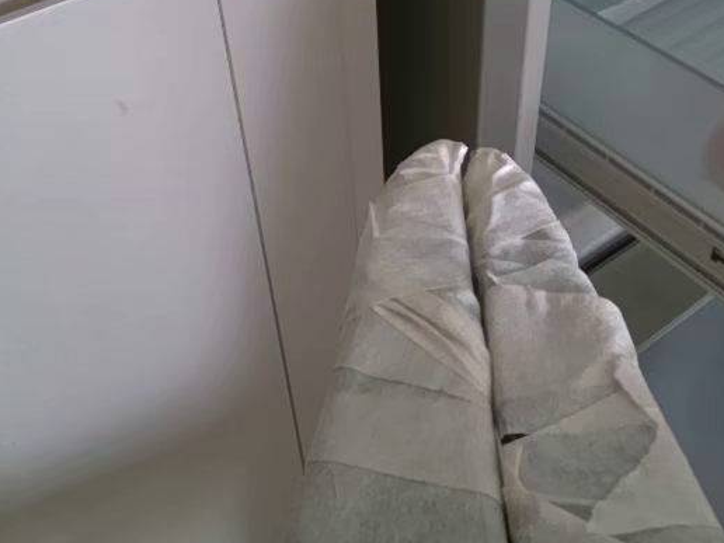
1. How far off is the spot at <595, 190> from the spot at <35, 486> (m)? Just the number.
0.316
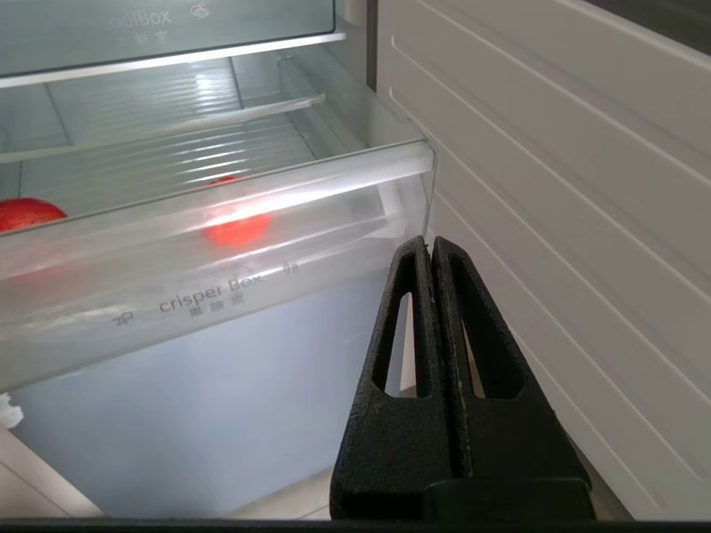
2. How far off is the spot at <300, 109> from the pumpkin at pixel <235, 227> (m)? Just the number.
0.281
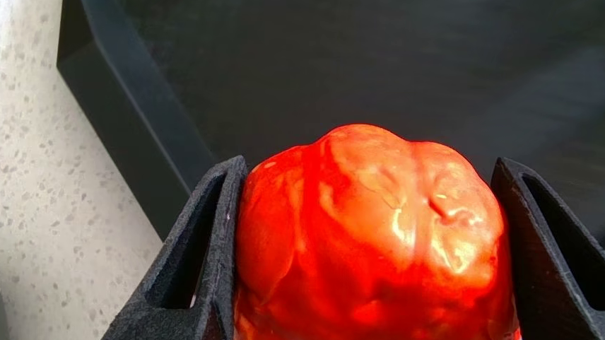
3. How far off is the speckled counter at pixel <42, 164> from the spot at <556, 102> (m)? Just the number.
0.289
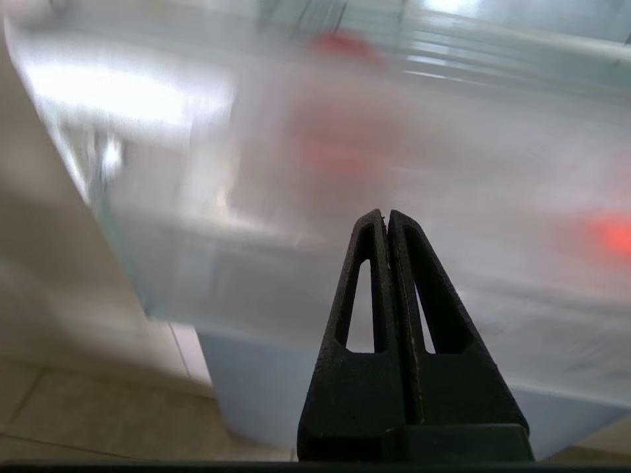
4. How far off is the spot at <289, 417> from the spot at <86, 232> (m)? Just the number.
0.499
